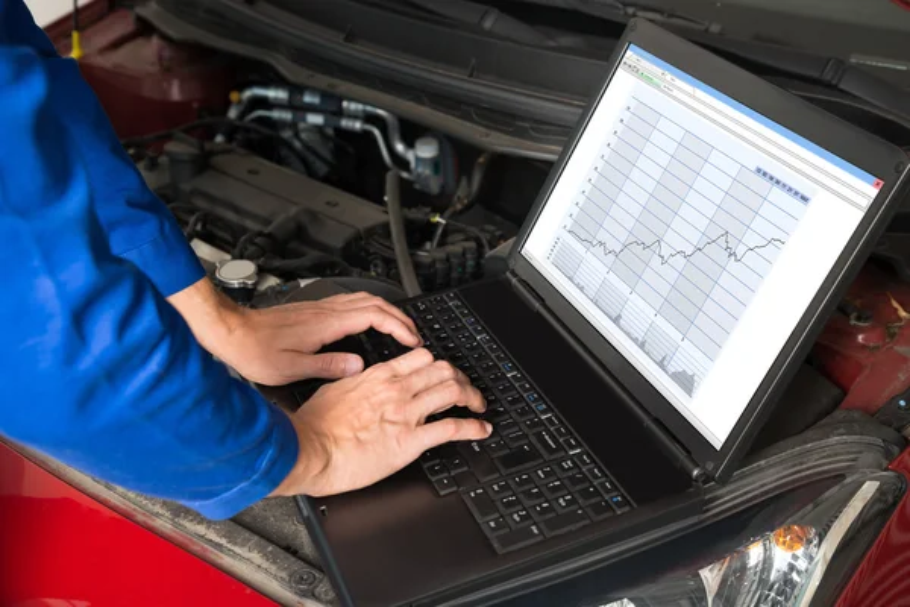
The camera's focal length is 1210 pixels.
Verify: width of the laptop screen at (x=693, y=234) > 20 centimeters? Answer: yes
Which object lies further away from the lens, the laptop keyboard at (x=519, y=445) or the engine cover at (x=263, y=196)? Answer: the engine cover
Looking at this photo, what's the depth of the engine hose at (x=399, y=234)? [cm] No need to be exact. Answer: approx. 136 centimeters
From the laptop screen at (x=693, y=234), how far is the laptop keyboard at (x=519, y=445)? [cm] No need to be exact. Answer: approx. 23 centimeters
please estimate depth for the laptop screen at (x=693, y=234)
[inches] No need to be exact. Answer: approx. 40 inches
